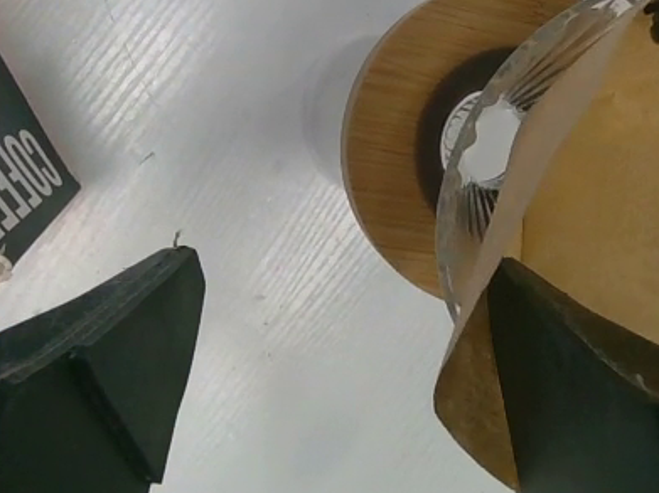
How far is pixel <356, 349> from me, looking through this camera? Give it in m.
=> roughly 0.359 m
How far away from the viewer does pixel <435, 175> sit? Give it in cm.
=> roughly 19.2 cm
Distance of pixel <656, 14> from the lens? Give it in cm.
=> roughly 11.5 cm
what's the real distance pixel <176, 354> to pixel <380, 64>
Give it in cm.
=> roughly 9.7 cm
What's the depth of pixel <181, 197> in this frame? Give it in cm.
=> roughly 32.2 cm
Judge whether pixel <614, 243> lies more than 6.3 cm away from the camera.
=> yes
